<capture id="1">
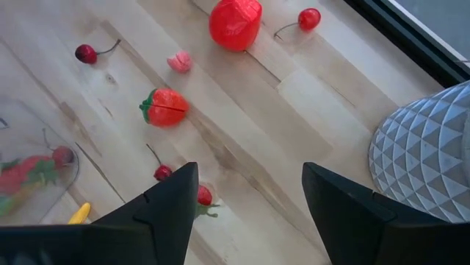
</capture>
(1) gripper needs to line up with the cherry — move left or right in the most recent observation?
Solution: left
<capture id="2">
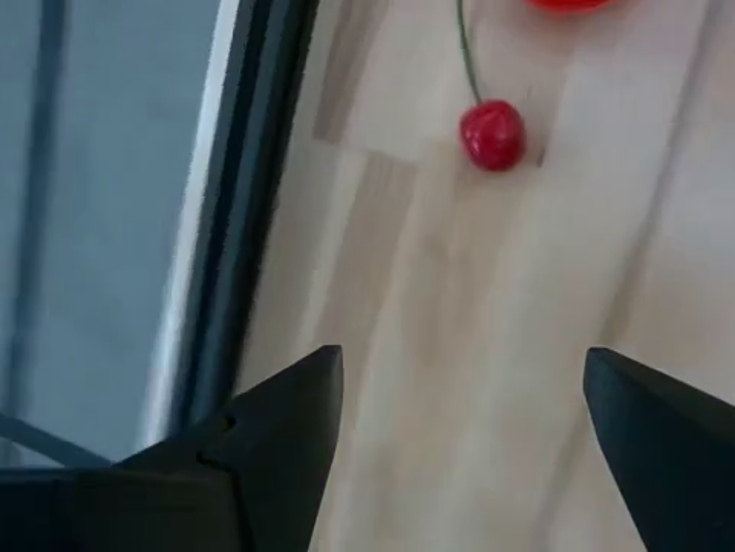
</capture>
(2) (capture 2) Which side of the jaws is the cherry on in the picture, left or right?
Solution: right
